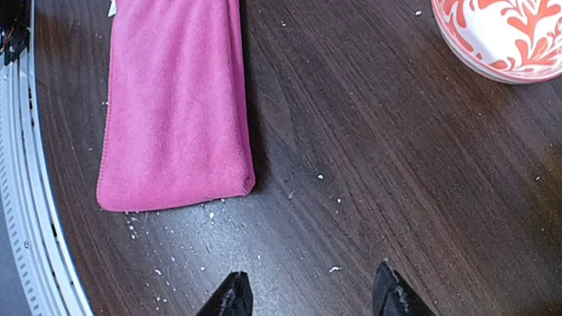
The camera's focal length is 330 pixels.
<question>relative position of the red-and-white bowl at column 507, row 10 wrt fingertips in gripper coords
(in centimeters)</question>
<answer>15.6 cm right; 7.6 cm up; 16.6 cm forward</answer>
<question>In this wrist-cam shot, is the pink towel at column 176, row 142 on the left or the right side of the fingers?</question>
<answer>left</answer>
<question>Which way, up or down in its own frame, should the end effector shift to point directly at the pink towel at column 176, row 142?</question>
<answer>down</answer>
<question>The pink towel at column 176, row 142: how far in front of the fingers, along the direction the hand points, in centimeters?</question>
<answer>15.4 cm</answer>
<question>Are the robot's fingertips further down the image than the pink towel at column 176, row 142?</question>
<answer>yes</answer>
